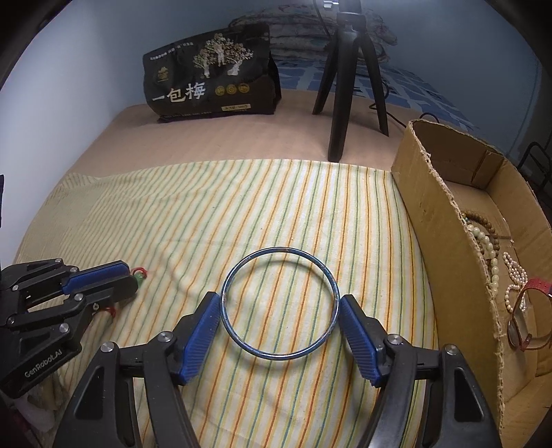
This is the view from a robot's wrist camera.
- camera proximity the spot at pixel <192, 149> vs the spot at pixel <429, 192>: the spot at pixel <429, 192>
- the spot at pixel <272, 370> or the spot at pixel <142, 207> farther away: the spot at pixel <142, 207>
- deeper of the spot at pixel <431, 250> and the spot at pixel <325, 412>: the spot at pixel <431, 250>
- measured distance the spot at pixel <192, 149> to the spot at pixel <272, 370>: 257 mm
- measured distance the spot at pixel <431, 250> to the spot at pixel <325, 412>: 121 mm
